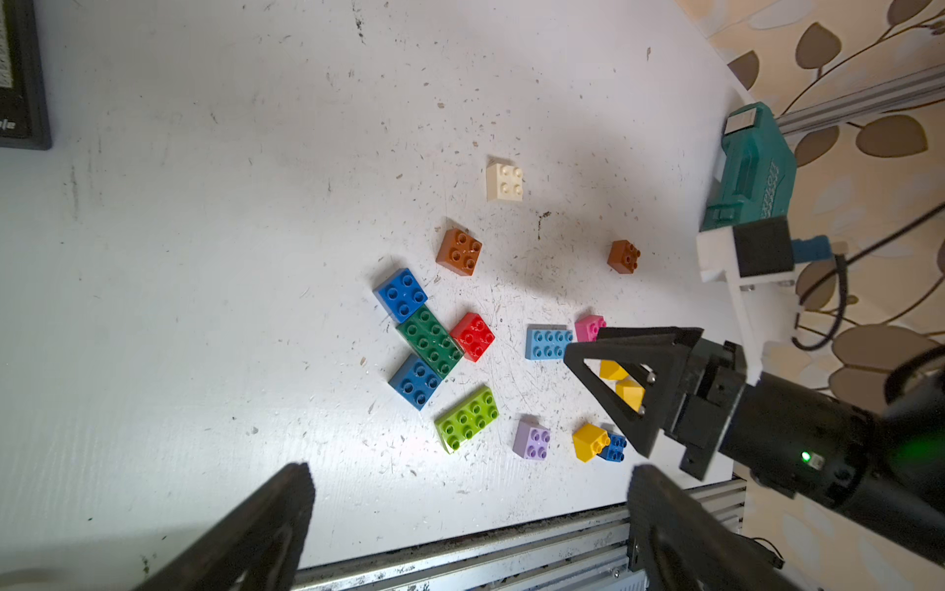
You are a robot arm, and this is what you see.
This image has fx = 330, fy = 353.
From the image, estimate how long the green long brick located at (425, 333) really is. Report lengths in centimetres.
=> 6.0 cm.
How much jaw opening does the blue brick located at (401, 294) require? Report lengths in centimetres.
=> 3.3 cm.
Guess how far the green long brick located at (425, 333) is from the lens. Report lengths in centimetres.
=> 29.2 cm.
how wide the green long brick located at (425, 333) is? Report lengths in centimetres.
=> 3.2 cm.
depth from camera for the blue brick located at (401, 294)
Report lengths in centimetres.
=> 27.1 cm.
